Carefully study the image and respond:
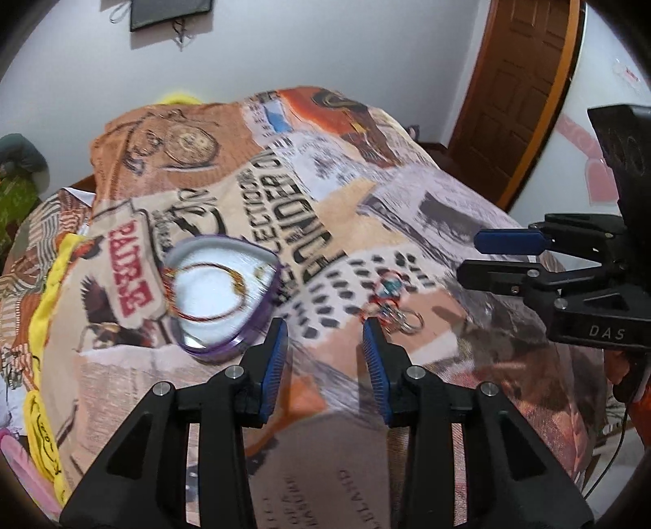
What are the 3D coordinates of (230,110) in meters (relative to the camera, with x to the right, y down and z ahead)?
(-0.273, -0.433, 0.580)

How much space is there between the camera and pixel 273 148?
1.212 ft

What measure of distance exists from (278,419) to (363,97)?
172.5 centimetres

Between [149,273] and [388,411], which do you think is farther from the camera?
[149,273]

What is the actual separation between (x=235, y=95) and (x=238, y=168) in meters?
0.979

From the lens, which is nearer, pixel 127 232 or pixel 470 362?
pixel 470 362

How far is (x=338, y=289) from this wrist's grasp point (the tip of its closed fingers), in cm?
4.6

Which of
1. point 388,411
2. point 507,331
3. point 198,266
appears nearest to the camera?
point 388,411

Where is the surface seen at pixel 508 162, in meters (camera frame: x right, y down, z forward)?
(1.347, -0.741, 1.375)

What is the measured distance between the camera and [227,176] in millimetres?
422

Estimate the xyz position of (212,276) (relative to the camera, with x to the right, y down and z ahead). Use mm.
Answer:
(-91, 11, 188)

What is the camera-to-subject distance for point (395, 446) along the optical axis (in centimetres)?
10.5

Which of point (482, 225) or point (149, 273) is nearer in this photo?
point (149, 273)

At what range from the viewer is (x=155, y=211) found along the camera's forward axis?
0.345m

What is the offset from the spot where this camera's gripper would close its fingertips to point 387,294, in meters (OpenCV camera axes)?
(0.045, -0.011, 0.048)

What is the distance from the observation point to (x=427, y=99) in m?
1.529

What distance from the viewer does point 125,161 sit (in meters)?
0.331

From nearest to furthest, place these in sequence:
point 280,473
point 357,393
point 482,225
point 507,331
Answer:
point 280,473, point 357,393, point 507,331, point 482,225

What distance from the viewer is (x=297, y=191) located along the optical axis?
0.289 m

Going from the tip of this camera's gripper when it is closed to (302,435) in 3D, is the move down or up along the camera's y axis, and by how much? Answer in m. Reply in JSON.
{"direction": "down", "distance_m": 0.058}

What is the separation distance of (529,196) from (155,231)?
1.385 meters

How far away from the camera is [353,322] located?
15.7 centimetres

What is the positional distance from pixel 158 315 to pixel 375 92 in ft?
5.675

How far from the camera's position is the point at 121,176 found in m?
0.326

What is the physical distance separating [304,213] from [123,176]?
1.226ft

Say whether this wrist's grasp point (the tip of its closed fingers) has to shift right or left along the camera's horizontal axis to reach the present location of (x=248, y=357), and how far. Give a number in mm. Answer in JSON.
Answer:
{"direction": "left", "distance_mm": 30}

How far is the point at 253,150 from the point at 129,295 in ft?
1.329
